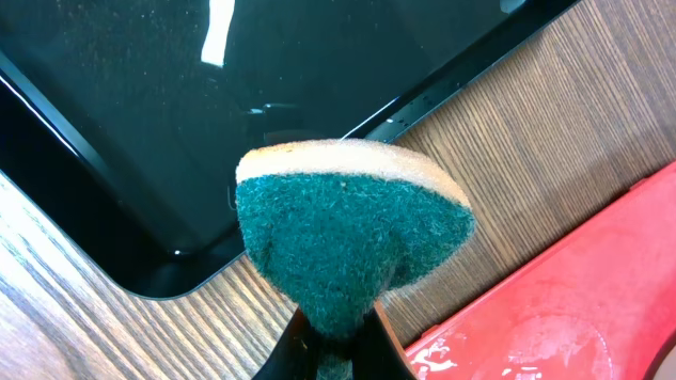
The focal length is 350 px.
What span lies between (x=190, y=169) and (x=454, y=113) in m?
0.151

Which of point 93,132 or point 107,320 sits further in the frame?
point 107,320

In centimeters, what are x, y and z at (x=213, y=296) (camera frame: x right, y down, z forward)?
(-7.2, 6.1, 19.8)

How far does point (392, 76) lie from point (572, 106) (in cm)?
12.0

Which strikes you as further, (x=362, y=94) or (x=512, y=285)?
(x=512, y=285)

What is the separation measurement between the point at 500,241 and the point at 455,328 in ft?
0.208

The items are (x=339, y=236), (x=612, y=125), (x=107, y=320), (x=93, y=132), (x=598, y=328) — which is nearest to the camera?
(x=339, y=236)

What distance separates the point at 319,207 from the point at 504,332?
22.1 cm

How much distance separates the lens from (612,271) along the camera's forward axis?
24.0 centimetres

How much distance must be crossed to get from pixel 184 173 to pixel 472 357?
21.5 centimetres

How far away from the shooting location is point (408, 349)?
22.3 centimetres

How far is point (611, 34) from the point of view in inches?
8.26

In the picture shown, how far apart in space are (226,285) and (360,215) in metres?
0.155

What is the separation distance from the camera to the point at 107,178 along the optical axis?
0.174 m

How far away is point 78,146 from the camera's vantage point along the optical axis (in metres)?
0.170

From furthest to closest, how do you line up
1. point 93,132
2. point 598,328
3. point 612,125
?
point 598,328
point 612,125
point 93,132

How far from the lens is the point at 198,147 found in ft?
0.590

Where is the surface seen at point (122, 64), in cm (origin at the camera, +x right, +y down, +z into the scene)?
(-10.5, -6.1, 16.8)

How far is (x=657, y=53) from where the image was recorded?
0.217 m

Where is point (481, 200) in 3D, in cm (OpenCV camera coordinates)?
(8.9, 0.6, 21.5)

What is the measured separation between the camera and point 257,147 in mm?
184

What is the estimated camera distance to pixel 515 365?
0.782ft

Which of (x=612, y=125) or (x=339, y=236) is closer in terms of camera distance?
(x=339, y=236)
